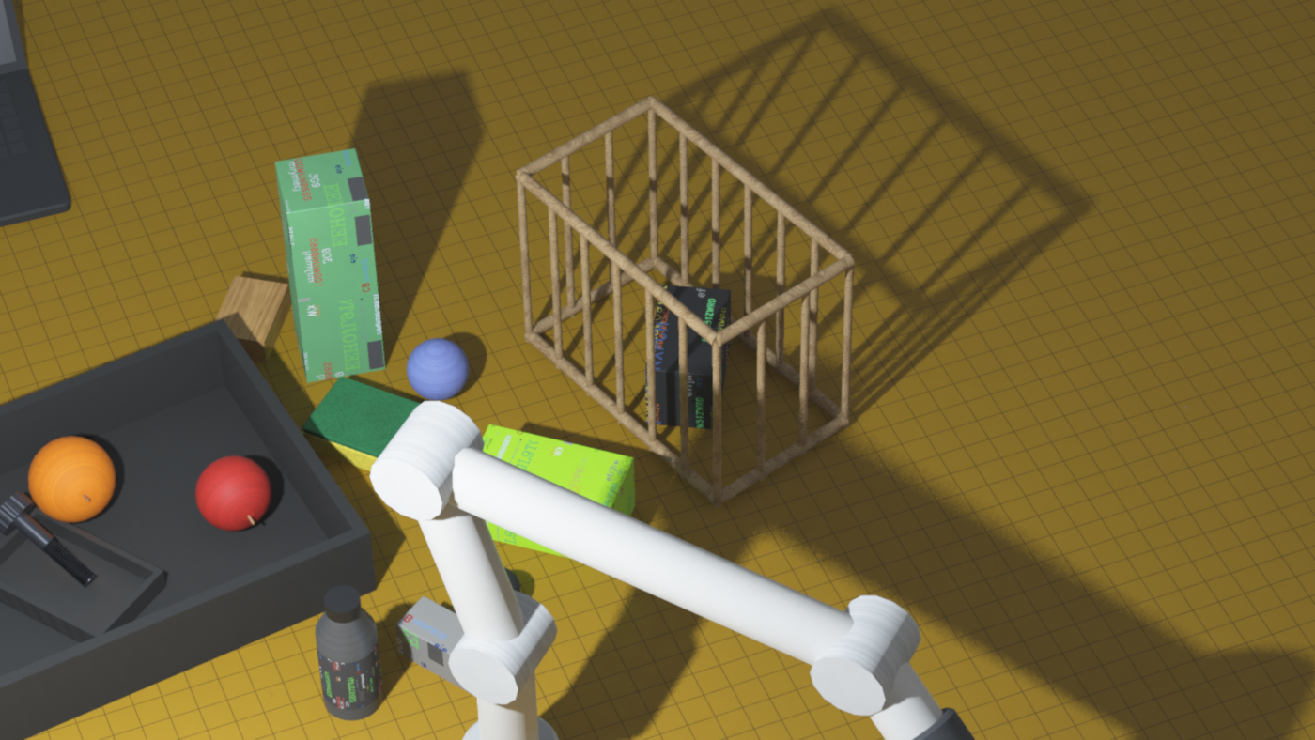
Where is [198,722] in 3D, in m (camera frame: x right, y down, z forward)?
(-0.387, 0.298, 3.143)

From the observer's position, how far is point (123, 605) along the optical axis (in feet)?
10.509

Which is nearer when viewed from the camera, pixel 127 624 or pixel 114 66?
pixel 127 624

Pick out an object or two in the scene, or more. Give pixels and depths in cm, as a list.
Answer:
- box [698,356]: 333.6 cm
- block [255,314]: 344.2 cm

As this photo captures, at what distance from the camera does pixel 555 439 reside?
3.366 meters

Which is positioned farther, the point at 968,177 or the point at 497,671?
the point at 968,177

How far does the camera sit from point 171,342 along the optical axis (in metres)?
3.353

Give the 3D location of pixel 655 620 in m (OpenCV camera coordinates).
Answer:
(-0.002, 0.216, 3.215)

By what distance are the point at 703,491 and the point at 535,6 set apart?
2.290ft

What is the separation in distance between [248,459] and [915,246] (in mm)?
687

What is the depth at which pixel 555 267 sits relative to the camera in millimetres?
3333

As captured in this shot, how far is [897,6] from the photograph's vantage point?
3.778m

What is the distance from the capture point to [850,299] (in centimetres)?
325.3

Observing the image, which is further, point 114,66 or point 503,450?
point 114,66

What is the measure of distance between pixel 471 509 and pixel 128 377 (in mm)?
602

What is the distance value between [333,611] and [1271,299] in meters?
0.975

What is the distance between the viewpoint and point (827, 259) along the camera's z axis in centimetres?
352.3

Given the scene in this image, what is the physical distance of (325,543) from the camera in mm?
3182
